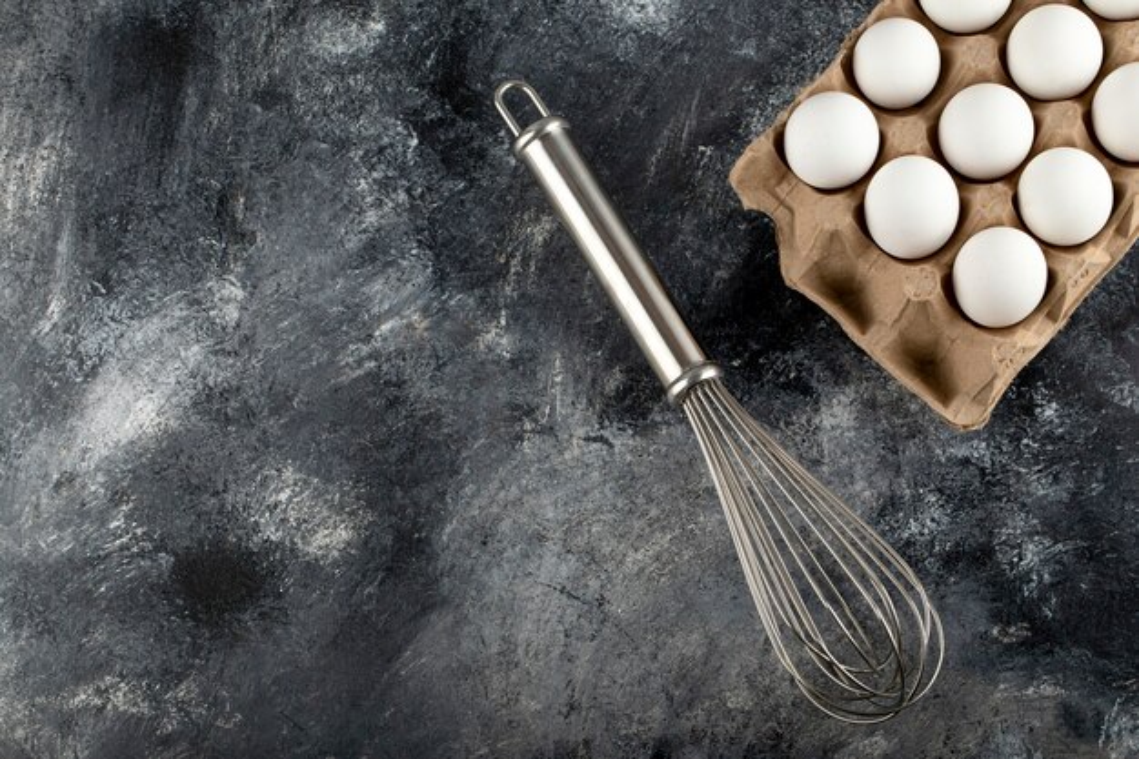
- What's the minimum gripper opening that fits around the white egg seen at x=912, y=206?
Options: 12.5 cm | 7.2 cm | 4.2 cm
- 4.2 cm
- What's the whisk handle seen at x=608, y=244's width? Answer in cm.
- 2.2 cm
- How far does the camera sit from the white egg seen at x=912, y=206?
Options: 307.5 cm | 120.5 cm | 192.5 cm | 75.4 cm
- 75.4 cm
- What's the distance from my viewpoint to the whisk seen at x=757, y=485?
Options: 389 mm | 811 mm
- 811 mm
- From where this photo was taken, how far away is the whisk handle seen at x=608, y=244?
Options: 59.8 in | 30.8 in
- 30.8 in
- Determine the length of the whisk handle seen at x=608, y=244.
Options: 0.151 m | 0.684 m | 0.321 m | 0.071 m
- 0.151 m
